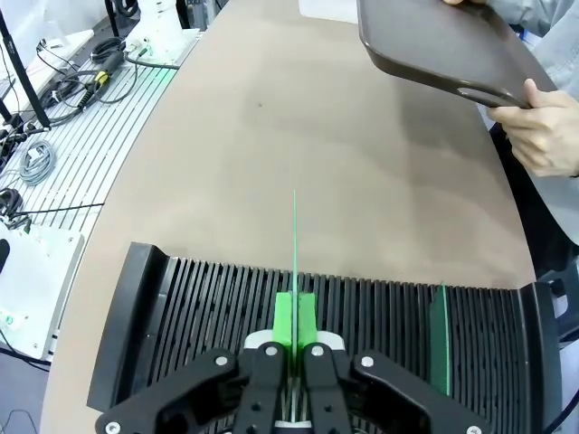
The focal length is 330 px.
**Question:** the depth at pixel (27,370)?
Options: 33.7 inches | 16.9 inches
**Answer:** 16.9 inches

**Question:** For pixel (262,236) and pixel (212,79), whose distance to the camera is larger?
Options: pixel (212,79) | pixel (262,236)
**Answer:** pixel (212,79)

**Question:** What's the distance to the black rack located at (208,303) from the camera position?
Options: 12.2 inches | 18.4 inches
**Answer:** 12.2 inches

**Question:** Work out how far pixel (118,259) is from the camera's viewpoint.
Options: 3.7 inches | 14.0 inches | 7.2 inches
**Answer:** 14.0 inches

